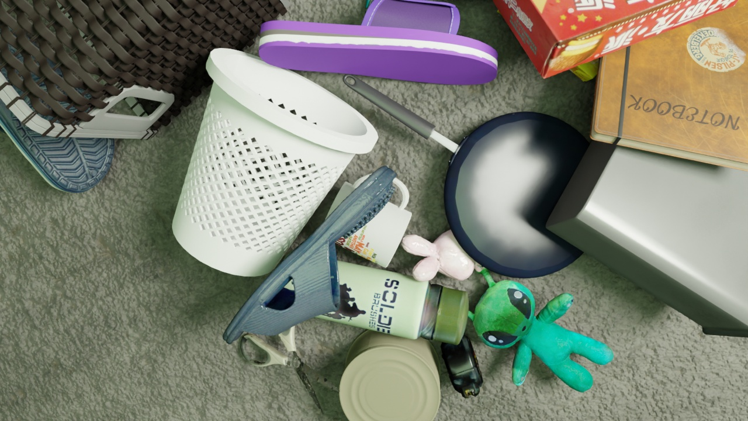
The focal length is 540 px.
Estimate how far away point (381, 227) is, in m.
0.617
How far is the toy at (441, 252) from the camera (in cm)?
65.8
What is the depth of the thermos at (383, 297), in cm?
66.2
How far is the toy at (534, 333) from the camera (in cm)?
66.4
